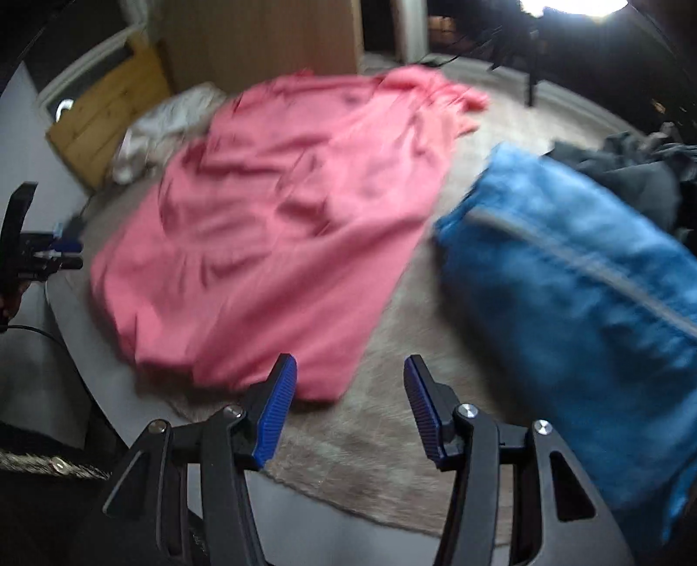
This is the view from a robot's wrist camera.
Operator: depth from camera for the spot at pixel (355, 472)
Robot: 5.5 in
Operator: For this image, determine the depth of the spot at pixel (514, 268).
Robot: 5.2 in
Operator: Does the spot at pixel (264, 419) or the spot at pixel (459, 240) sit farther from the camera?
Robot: the spot at pixel (459, 240)
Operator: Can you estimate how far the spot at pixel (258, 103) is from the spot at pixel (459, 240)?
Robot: 17.1 in
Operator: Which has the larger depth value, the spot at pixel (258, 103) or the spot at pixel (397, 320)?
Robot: the spot at pixel (258, 103)
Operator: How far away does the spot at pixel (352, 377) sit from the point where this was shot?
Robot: 6.7 in
